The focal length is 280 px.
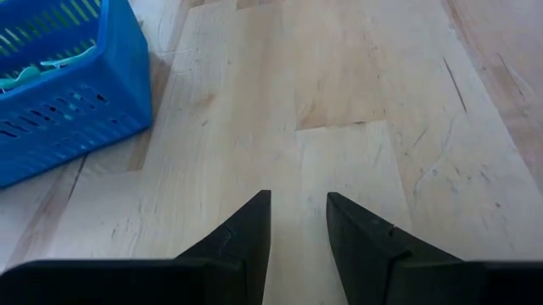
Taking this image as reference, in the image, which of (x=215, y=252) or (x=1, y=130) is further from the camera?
(x=1, y=130)

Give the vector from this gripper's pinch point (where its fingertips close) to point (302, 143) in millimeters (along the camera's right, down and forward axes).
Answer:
(4, -25, 29)

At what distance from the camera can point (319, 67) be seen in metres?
0.163

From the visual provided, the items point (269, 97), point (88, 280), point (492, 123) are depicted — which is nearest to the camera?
point (88, 280)

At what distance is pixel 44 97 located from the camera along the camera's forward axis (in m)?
0.127

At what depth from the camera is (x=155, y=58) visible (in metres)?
0.208

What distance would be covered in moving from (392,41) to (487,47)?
0.047m

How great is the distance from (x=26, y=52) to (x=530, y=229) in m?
0.320

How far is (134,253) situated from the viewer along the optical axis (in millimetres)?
129

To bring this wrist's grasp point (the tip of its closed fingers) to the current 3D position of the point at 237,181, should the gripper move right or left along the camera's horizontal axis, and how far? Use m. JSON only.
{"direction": "left", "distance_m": 0.028}

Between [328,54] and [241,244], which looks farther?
[328,54]

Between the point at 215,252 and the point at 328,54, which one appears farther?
the point at 328,54

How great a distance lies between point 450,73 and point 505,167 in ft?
0.181

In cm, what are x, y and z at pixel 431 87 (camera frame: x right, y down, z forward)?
(7.9, -3.4, 13.8)

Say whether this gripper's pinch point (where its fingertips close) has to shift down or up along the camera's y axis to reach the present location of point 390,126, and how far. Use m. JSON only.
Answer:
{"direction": "up", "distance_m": 0.032}

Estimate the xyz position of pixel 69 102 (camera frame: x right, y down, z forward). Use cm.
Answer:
(-10.1, -2.5, 13.3)

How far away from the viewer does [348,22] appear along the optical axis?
17.8 centimetres

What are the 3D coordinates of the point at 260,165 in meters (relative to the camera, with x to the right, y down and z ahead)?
(-0.007, 0.006, 0.138)

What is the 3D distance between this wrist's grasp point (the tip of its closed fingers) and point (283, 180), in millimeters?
23

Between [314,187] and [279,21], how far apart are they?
5.18 inches

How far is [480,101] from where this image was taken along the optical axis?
0.418 feet

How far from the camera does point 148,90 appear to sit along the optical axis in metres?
0.181

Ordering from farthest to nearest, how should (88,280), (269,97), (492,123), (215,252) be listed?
(269,97), (492,123), (215,252), (88,280)

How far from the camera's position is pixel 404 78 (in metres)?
0.144

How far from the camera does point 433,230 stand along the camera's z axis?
0.344ft

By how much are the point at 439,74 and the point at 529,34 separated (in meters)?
0.051
